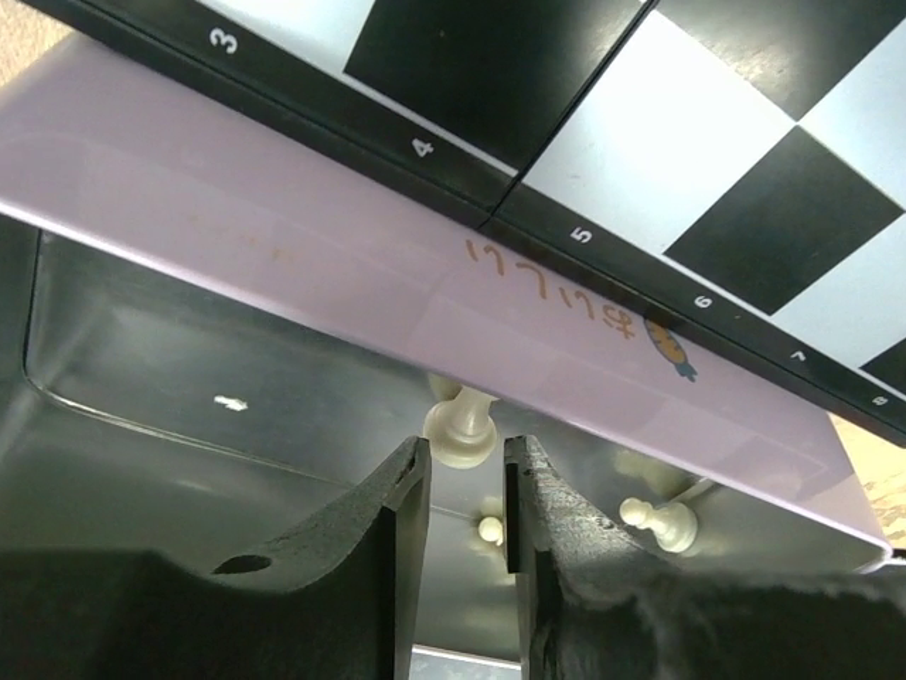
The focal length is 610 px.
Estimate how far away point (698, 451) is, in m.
0.111
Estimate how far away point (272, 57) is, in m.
0.088
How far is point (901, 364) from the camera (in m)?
0.141
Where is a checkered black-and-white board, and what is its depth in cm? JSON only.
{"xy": [817, 166], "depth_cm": 10.3}
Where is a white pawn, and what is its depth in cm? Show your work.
Position in the image: (671, 520)
Endpoints: (632, 498), (694, 542)
Size in pixels = √((694 - 632)² + (542 - 498)²) = 76 px
Physical size ≈ 2.5 cm
Distance from the camera = focal length × physical size / size in pixels = 610 × 2.5 / 76 = 20.1 cm
